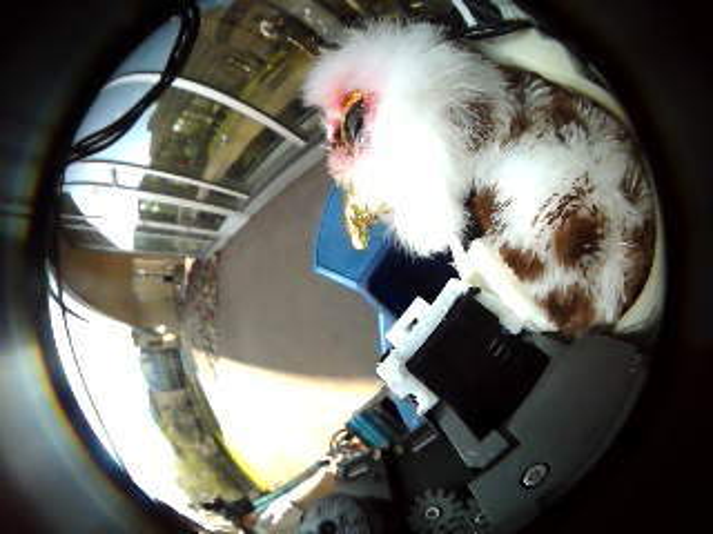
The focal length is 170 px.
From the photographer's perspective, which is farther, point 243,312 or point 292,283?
point 243,312

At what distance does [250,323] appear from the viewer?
6.808 ft

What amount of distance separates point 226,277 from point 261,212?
1.686 metres

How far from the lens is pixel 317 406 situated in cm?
133.1

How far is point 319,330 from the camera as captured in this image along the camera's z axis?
1.364 m

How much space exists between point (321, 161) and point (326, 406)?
7.792ft

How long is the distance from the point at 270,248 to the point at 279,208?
481 mm

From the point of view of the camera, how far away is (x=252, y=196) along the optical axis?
1.762 meters

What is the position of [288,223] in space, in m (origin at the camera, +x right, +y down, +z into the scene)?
(-0.710, -0.414, 1.691)

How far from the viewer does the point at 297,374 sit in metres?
1.497

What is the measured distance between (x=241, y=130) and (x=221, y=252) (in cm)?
292.3

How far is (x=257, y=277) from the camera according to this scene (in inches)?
78.49

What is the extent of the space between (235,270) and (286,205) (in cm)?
165.5

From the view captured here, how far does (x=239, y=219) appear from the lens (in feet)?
7.198

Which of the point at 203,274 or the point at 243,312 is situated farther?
the point at 203,274

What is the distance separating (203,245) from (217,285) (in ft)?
3.119

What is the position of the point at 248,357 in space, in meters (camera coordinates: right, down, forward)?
(-1.670, 1.473, 2.134)

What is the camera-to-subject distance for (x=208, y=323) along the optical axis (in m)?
3.281

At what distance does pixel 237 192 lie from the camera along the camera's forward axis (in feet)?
5.508

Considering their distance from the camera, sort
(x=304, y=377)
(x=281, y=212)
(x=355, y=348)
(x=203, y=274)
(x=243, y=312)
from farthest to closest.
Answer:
1. (x=203, y=274)
2. (x=243, y=312)
3. (x=281, y=212)
4. (x=304, y=377)
5. (x=355, y=348)

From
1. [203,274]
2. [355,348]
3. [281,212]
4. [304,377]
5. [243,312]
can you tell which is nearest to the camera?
[355,348]

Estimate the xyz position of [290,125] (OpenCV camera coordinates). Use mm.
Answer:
(-560, -1182, 1142)

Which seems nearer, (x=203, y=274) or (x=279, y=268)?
(x=279, y=268)
